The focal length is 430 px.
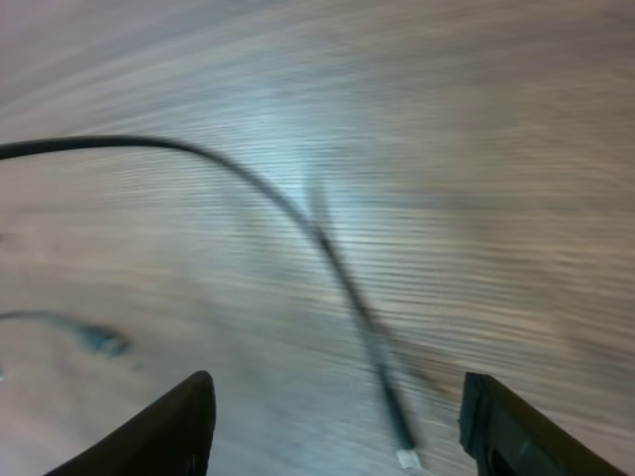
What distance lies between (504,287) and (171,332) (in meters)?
0.200

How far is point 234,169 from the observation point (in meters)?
0.235

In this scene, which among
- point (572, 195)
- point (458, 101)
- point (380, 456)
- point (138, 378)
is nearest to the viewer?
point (572, 195)

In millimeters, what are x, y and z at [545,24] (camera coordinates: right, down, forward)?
(82, -77, 147)

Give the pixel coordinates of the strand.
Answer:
(349, 298)

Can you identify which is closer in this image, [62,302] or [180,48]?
[180,48]

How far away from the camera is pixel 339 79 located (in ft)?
0.644

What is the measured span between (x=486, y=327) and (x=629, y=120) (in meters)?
0.087

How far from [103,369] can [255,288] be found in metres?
0.162

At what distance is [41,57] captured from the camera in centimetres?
35.0

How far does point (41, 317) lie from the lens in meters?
0.364

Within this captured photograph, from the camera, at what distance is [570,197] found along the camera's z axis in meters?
0.145

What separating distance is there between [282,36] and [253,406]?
193mm

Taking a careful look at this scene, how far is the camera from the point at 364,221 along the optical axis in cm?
19.1

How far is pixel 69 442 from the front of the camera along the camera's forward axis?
34.6 centimetres

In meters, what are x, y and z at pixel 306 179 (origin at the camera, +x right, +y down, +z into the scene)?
(-0.005, -0.029, 0.209)

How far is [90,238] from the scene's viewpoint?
1.044ft

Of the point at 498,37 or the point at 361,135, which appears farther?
the point at 361,135
